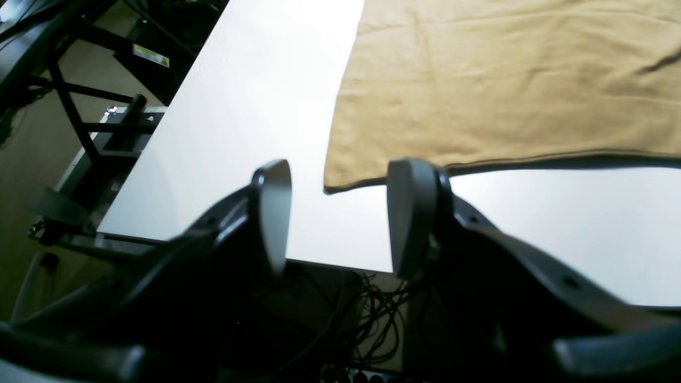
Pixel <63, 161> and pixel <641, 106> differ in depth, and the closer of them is pixel <641, 106>.
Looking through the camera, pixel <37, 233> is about 78.7 cm away.
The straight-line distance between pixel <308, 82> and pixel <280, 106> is 4.2 cm.
